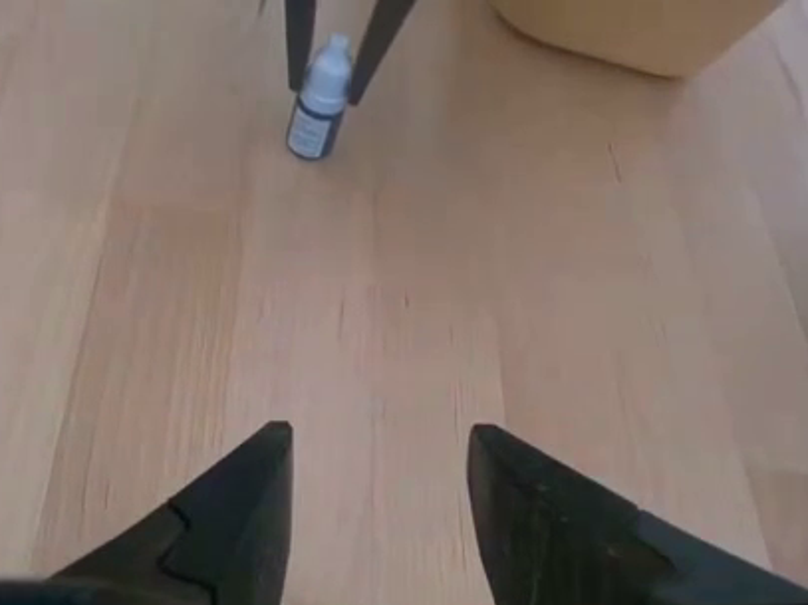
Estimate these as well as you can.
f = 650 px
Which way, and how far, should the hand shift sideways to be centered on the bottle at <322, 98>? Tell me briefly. Something like 9 mm to the left.
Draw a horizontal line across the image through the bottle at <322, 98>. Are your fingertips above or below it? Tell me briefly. The fingertips appear below the bottle at <322, 98> in the image.
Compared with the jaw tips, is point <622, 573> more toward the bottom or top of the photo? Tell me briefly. Point <622, 573> is closer to the bottom edge than the jaw tips.
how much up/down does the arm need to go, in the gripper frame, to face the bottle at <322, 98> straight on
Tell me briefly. Roughly 61 mm up.
